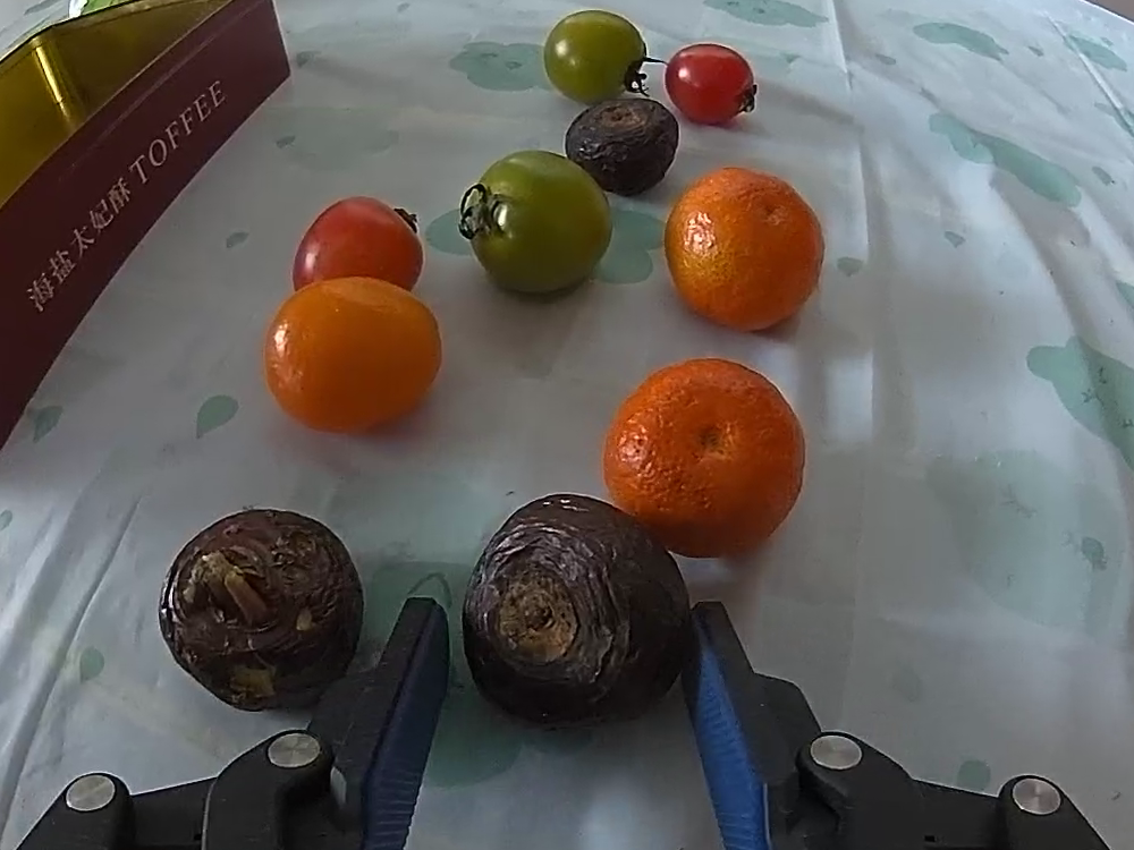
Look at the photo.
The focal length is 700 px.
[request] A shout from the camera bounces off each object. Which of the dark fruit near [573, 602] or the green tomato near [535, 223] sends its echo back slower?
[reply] The green tomato
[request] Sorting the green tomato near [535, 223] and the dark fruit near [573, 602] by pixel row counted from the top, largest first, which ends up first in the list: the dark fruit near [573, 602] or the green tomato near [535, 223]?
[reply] The dark fruit
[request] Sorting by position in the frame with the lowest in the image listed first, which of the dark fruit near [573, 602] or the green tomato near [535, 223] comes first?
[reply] The dark fruit
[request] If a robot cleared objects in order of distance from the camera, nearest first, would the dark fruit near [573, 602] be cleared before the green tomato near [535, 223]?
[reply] Yes
